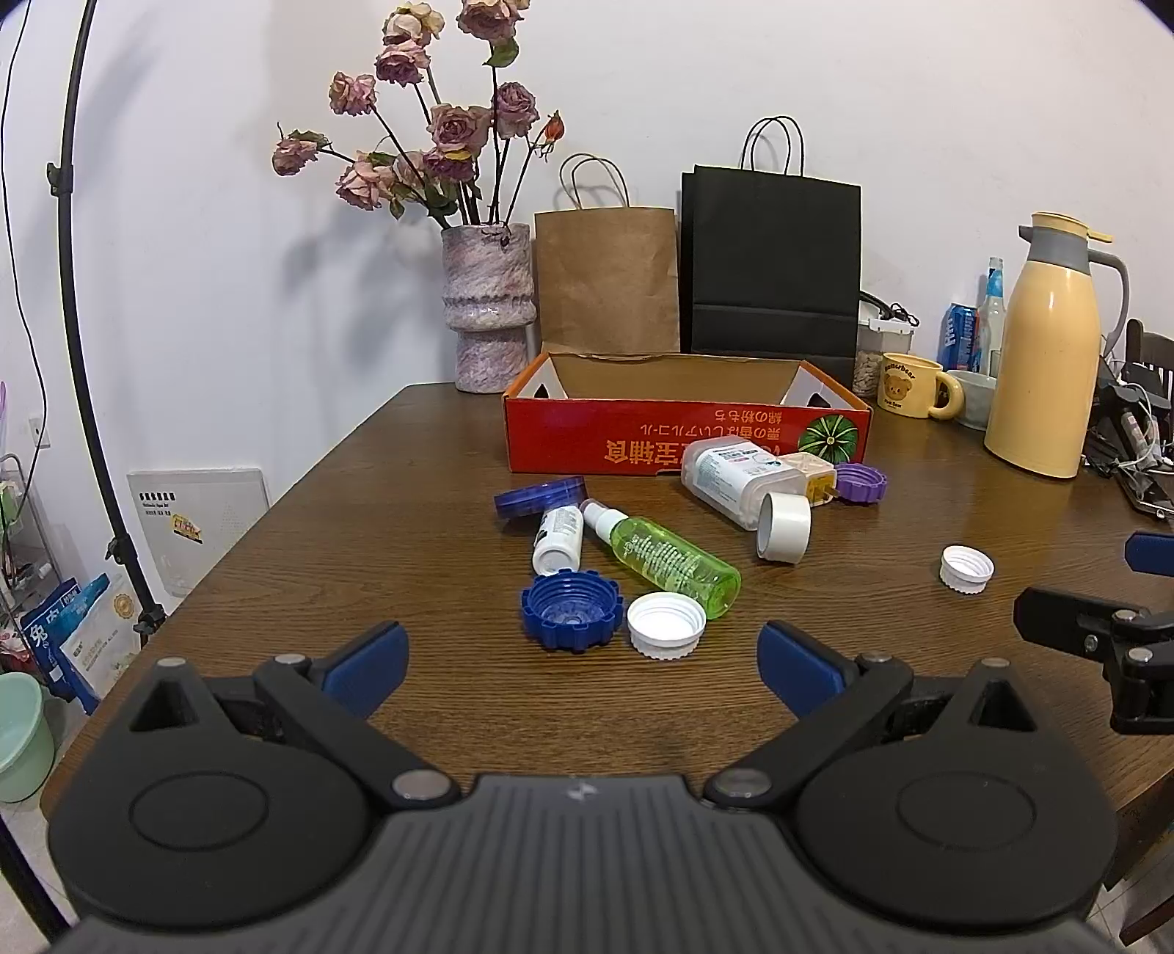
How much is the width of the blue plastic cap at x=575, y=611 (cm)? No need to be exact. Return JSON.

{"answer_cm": 5}

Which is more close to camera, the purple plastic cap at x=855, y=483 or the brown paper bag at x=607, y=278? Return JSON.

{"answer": "purple plastic cap"}

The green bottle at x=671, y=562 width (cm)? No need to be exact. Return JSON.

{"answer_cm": 3}

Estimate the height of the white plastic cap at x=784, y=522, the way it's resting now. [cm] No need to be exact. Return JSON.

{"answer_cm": 5}

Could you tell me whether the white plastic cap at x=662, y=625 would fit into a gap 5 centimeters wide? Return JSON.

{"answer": true}

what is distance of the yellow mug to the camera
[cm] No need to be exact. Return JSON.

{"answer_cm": 66}

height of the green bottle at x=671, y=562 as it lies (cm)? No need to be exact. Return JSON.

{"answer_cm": 3}

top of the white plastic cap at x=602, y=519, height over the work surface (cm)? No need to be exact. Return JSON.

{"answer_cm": 3}

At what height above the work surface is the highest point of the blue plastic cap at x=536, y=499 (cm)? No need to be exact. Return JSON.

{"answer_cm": 4}

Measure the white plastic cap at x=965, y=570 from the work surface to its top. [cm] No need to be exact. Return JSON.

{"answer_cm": 2}

